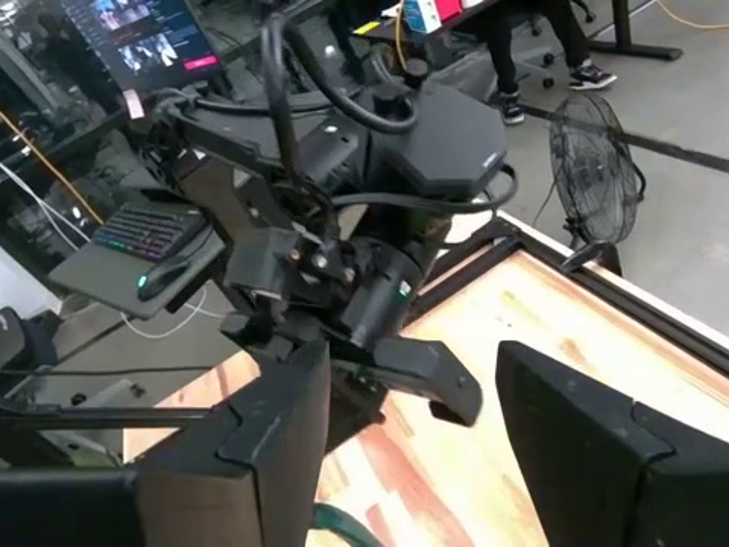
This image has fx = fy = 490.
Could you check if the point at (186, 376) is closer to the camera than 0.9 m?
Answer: no
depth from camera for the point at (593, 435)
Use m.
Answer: 0.068 m
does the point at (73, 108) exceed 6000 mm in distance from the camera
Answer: no
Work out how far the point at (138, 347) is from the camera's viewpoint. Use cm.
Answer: 263.4 cm
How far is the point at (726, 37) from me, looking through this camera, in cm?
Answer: 261.8 cm
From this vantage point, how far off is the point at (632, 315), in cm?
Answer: 61.1 cm
